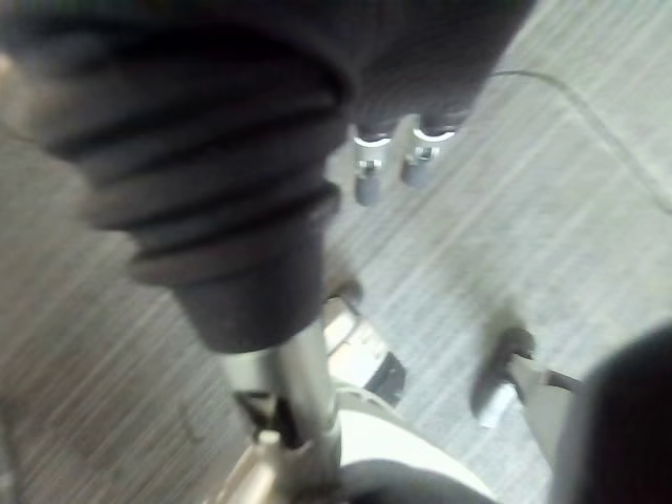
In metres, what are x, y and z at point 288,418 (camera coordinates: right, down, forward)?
(-0.013, 0.052, 0.106)

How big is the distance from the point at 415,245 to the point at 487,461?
0.431m

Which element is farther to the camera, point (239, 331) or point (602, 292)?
point (602, 292)

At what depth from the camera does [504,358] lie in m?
0.586

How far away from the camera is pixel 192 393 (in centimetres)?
59.9

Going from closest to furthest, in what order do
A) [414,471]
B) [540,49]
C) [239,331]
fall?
[239,331]
[414,471]
[540,49]

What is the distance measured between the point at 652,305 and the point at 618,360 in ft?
1.843

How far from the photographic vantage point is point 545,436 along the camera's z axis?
37.9 cm

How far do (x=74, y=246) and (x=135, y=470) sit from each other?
1.463ft

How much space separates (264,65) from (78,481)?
33.79 inches

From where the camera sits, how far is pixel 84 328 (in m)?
0.602

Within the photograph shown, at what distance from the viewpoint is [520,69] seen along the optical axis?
584 millimetres

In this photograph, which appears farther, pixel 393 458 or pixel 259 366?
pixel 393 458

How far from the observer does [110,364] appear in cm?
60.1

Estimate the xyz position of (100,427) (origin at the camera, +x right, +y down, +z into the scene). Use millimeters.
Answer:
(-436, 314, 602)

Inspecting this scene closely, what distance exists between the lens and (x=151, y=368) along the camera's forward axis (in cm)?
59.9

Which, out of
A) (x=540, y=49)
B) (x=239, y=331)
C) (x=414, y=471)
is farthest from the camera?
(x=540, y=49)

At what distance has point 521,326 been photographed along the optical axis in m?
0.593

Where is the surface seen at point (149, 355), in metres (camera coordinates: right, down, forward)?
(-0.338, 0.173, 0.599)

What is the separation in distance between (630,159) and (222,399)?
0.893 meters

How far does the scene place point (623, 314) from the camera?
1.943 ft

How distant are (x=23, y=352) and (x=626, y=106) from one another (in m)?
1.244

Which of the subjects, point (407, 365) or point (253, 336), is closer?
point (253, 336)
